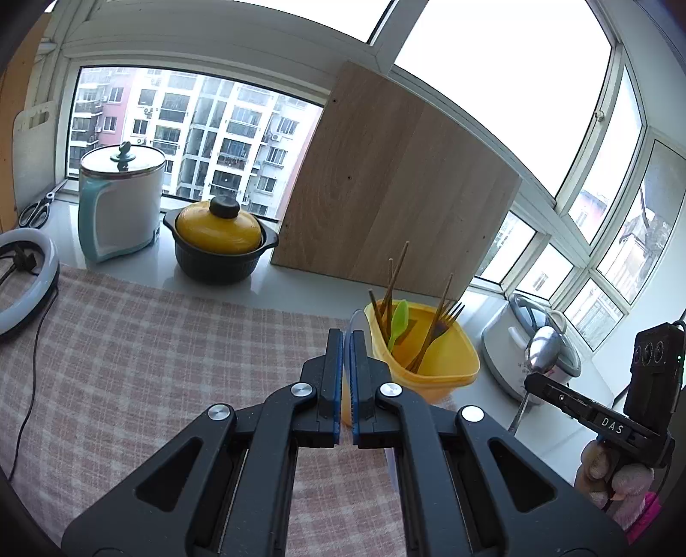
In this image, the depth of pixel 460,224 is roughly 23.4 inches.
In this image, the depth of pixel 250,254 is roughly 14.8 inches.
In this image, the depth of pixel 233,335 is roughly 13.2 inches.
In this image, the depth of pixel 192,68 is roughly 12.7 inches.
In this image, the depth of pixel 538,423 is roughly 16.5 inches.
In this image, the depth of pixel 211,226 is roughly 13.9 inches.
